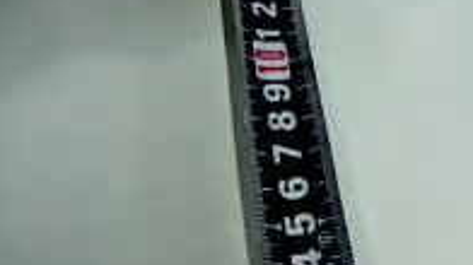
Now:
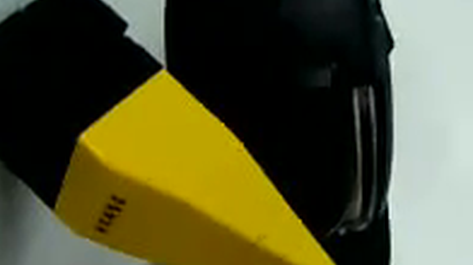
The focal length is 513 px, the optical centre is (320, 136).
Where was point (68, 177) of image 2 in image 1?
out of view
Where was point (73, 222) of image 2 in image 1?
out of view
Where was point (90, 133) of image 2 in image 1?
out of view
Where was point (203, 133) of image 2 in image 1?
out of view
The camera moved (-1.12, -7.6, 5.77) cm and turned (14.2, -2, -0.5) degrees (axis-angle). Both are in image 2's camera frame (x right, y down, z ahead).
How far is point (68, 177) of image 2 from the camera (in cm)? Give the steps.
Same point in image 1: out of view, so can't triangulate
Estimated depth ≈ 7.6 cm
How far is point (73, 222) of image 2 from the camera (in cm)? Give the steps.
Same point in image 1: out of view, so can't triangulate
Estimated depth ≈ 8.3 cm
